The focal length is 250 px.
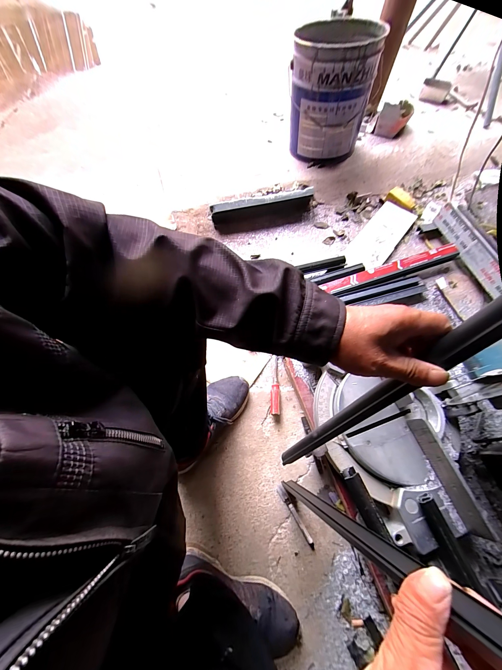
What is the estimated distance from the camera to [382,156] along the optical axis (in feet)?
3.185

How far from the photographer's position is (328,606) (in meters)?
0.532

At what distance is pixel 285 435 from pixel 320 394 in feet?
0.498

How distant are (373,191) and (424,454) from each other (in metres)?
0.913

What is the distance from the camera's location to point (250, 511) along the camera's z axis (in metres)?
0.602

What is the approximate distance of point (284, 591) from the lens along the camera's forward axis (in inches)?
21.32

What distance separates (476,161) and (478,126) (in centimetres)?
18.8

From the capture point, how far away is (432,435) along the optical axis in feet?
1.673

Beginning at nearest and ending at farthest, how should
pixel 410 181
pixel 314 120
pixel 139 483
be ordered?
pixel 139 483 → pixel 314 120 → pixel 410 181

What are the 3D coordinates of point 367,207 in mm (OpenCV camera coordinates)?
(443, -485, 952)

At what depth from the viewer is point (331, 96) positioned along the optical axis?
797mm

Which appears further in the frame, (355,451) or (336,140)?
(336,140)

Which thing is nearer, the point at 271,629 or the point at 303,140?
the point at 271,629

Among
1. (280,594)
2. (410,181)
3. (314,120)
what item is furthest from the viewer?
(410,181)

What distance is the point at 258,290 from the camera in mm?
233

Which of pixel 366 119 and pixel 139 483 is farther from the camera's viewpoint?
pixel 366 119

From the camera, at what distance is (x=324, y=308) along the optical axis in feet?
0.811

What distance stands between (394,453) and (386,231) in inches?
29.14

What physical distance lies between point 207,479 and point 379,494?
39.6 centimetres

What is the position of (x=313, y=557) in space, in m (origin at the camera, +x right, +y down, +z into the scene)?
(0.141, 0.503, 0.565)

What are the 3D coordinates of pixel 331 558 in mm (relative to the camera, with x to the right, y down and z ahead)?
(181, 505, 564)

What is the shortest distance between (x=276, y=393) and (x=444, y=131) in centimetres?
130.3

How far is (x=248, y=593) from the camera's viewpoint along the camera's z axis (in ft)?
1.639
